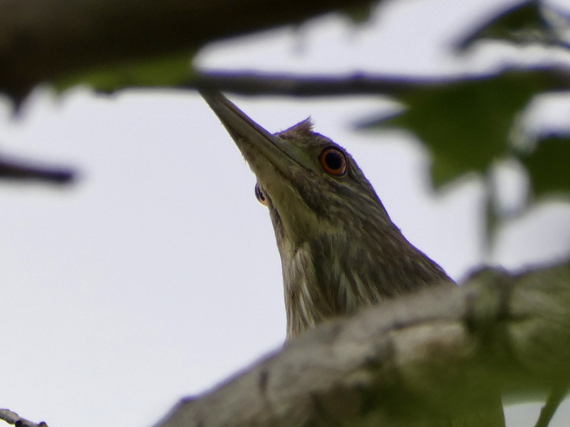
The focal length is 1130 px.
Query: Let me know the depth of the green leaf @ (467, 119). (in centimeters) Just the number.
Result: 57.2
